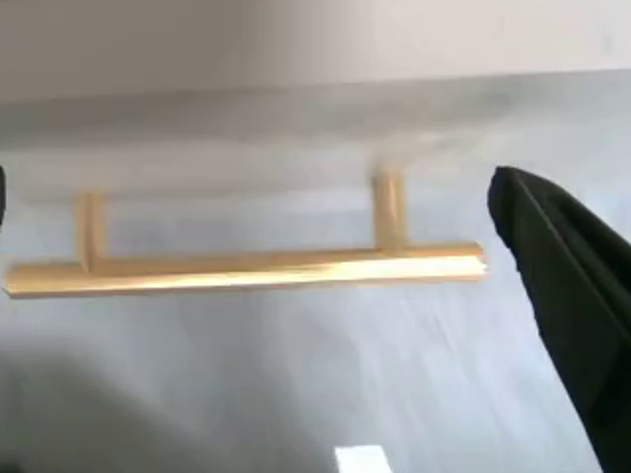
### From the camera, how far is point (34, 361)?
Somewhere near 27.1 centimetres.

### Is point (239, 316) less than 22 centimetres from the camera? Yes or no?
no

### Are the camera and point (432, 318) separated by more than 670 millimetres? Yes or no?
no

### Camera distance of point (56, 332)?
Close to 27.2 centimetres.

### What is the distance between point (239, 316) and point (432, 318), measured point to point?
roughly 8.5 centimetres

